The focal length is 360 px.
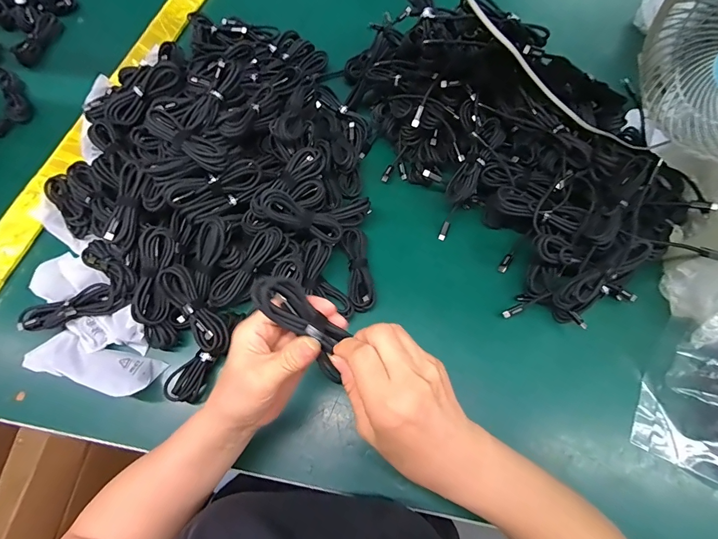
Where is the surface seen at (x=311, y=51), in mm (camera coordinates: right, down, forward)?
(-81, -371, 617)

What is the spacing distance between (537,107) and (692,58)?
0.137 m

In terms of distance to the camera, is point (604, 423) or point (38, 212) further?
point (38, 212)

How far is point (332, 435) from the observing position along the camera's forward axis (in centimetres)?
40.8

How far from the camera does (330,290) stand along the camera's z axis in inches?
17.95

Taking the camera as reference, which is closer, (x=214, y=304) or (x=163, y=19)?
(x=214, y=304)

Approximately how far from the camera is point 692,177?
45.1 centimetres

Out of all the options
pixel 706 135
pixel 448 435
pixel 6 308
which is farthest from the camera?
pixel 6 308

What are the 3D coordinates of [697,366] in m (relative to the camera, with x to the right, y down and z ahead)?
(0.363, 0.103, 0.388)

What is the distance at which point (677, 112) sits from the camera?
0.378 metres

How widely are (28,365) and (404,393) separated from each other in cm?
46.2

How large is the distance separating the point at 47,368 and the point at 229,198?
285 millimetres

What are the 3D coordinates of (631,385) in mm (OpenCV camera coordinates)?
(318, 135, 423)

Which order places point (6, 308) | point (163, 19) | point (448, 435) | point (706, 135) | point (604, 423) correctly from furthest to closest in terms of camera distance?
point (163, 19) → point (6, 308) → point (604, 423) → point (706, 135) → point (448, 435)

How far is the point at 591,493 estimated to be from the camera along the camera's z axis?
0.394 m

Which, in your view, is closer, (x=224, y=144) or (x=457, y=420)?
(x=457, y=420)

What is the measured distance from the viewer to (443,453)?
233 mm

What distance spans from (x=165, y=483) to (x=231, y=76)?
452 millimetres

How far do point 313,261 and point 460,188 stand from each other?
0.697 feet

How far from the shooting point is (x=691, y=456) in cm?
38.6

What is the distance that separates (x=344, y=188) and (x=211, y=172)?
0.602 feet

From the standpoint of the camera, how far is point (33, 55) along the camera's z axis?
0.642 m

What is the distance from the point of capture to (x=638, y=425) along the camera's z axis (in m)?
0.405
